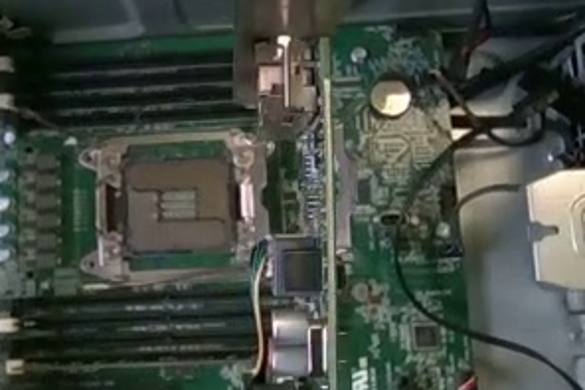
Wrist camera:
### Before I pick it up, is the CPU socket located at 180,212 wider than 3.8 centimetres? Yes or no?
Yes

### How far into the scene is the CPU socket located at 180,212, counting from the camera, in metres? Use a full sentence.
The z-distance from the camera to the CPU socket located at 180,212 is 0.405 metres.

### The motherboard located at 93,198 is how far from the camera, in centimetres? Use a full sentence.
The camera is separated from the motherboard located at 93,198 by 41.1 centimetres.

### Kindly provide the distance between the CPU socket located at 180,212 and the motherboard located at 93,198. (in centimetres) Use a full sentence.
The distance from the CPU socket located at 180,212 to the motherboard located at 93,198 is 4.7 centimetres.

